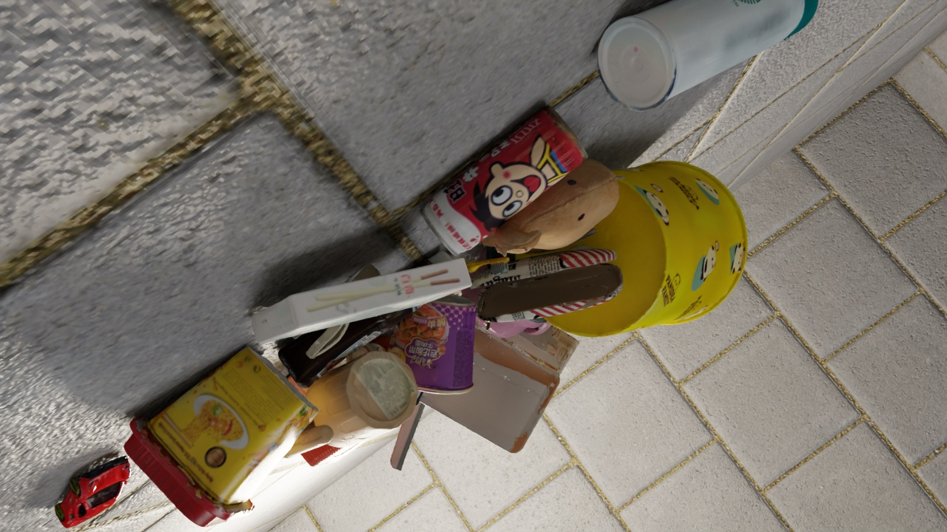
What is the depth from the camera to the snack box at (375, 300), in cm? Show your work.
Edges: (251, 325), (469, 273)
True size across the line of sight ≈ 17.8 cm
Size in the image = √((469 − 251)² + (325 − 273)²) = 224 px
Focal length ≈ 680 px
Depth = focal length × true size ÷ size in the image = 680 × 17.8 ÷ 224 = 54.0 cm
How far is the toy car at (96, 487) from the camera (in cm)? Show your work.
Edges: (54, 512), (129, 473)
True size across the line of sight ≈ 7.8 cm
Size in the image = √((129 − 54)² + (512 − 473)²) = 85 px
Depth = focal length × true size ÷ size in the image = 680 × 7.8 ÷ 85 = 62.4 cm
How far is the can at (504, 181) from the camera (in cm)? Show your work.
Edges: (436, 235), (570, 129)
True size across the line of sight ≈ 13.8 cm
Size in the image = √((570 − 436)² + (235 − 129)²) = 171 px
Depth = focal length × true size ÷ size in the image = 680 × 13.8 ÷ 171 = 54.9 cm
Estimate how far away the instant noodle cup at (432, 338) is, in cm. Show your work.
Edges: (448, 295), (448, 394)
True size across the line of sight ≈ 11.1 cm
Size in the image = 394 − 295 = 99 px
Depth = focal length × true size ÷ size in the image = 680 × 11.1 ÷ 99 = 76.2 cm
